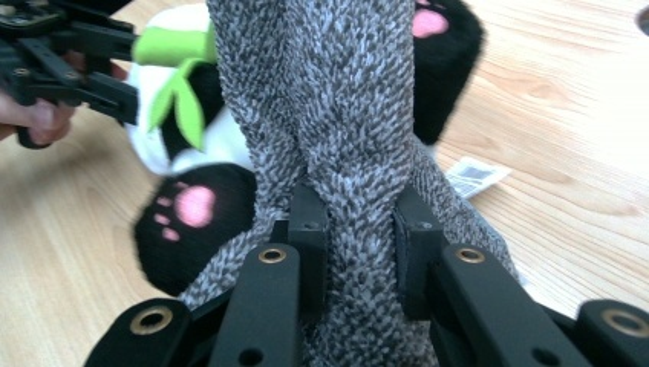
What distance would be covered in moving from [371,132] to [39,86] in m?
0.21

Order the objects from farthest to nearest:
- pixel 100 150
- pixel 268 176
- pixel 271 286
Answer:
1. pixel 100 150
2. pixel 268 176
3. pixel 271 286

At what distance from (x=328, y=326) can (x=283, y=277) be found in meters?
0.03

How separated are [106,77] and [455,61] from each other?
19.9 centimetres

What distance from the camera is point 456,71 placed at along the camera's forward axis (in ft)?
0.42

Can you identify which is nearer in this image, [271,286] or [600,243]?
[271,286]

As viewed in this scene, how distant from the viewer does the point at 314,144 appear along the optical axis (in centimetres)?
8.7

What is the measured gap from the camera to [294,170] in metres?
0.10

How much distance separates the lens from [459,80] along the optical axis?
13.4 centimetres

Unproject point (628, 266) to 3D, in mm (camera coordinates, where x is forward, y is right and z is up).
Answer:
(170, 157, -43)

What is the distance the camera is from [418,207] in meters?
0.08

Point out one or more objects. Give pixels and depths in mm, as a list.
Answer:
- grey knitted sock [360, 115]: 82 mm

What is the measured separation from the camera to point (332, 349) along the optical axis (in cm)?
8.0

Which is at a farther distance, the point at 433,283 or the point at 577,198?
the point at 577,198

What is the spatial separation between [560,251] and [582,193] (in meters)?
0.04

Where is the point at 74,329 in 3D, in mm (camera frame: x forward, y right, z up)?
(224, -169, -100)

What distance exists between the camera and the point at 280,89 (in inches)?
3.73

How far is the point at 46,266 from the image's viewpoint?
0.26 metres
